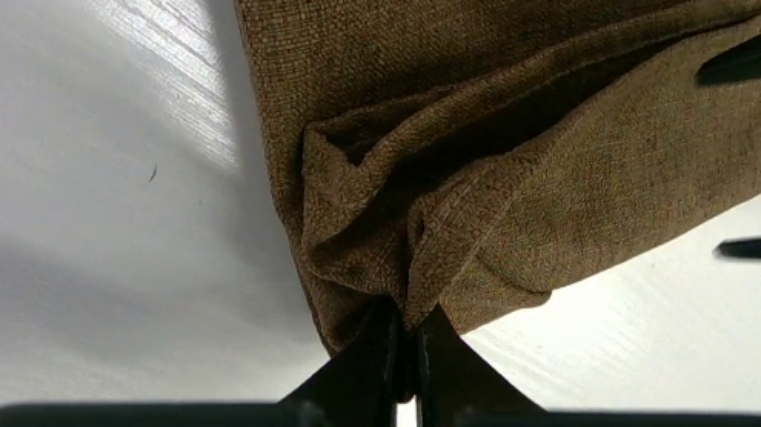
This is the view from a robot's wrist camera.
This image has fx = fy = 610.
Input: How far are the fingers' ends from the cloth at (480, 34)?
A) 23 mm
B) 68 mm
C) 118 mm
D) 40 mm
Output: B)
